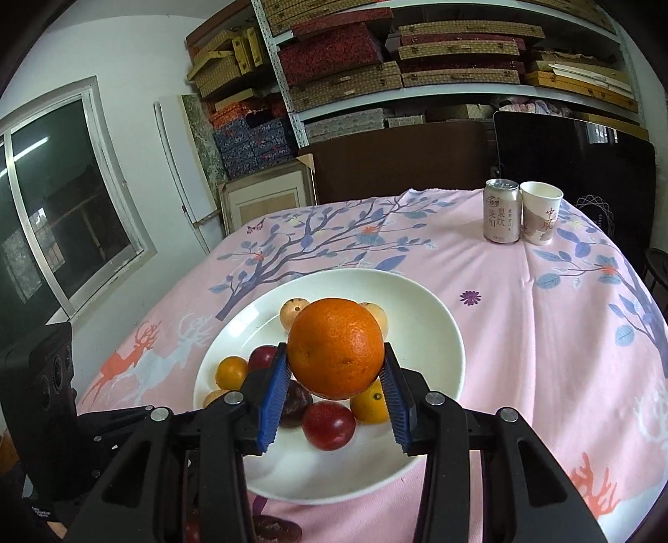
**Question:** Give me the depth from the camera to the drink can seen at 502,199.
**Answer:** The drink can seen at 502,199 sits about 29.7 cm away.

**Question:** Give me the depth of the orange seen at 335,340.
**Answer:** The orange seen at 335,340 sits about 9.6 cm away.

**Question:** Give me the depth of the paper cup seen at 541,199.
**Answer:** The paper cup seen at 541,199 sits about 25.6 cm away.

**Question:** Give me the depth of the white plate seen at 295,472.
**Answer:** The white plate seen at 295,472 sits about 15.7 cm away.

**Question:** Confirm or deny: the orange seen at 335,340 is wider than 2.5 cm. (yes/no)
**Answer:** yes

